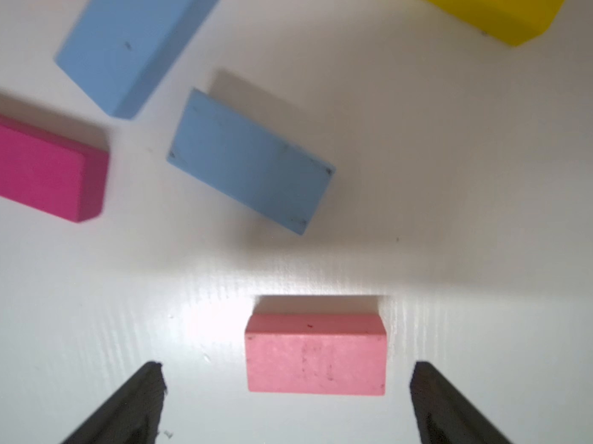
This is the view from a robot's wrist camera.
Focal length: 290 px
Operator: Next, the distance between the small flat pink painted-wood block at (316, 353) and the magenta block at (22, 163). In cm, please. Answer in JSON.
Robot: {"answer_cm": 13.9}
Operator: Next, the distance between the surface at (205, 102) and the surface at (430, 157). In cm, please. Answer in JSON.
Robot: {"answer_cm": 9.2}
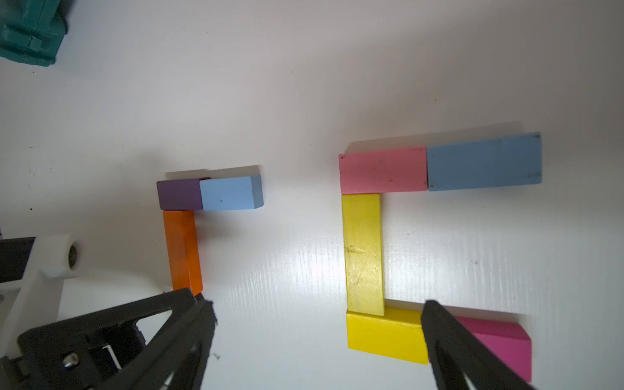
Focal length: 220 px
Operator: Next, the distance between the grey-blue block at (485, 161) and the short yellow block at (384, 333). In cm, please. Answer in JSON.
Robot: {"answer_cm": 13.5}
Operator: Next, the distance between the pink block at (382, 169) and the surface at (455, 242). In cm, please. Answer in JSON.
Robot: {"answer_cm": 7.4}
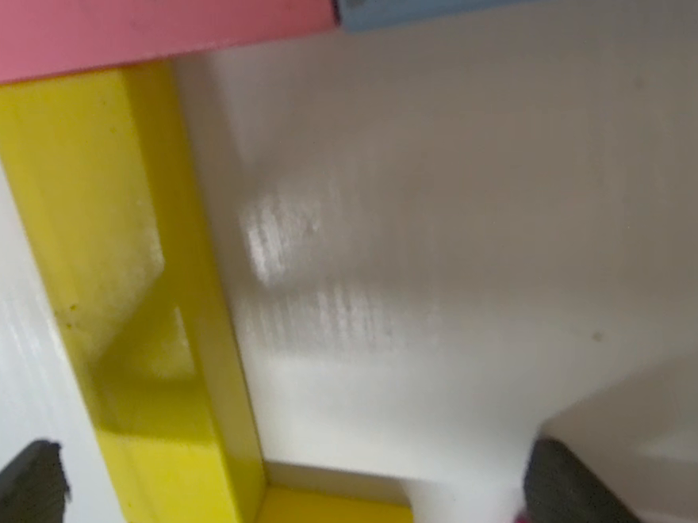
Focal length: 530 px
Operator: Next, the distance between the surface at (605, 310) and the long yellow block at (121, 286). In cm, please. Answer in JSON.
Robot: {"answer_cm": 7.9}
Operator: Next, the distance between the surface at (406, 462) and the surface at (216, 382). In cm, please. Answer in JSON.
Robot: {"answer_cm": 4.0}
